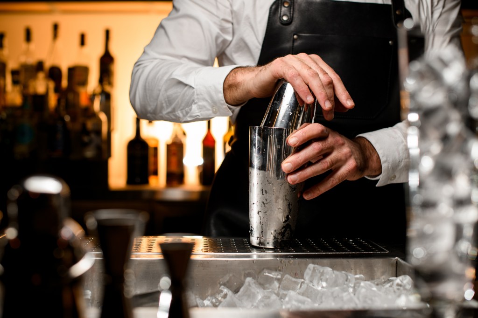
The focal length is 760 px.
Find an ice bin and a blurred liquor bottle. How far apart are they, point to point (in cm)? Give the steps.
Ice bin: at (245, 259), depth ≈ 95.0 cm
Blurred liquor bottle: at (106, 90), depth ≈ 204.9 cm
Offset across the image ≈ 48.1 cm
Depth offset = 204.9 - 95.0 = 109.9 cm
Straight-line distance = sqrt(offset across the image^2 + depth offset^2) = sqrt(48.1^2 + 109.9^2) = 120.0 cm
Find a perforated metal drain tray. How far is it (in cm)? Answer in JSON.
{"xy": [256, 252], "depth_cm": 97.6}
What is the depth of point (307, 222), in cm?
123.3
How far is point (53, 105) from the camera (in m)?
2.072
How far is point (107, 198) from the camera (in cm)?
191.9
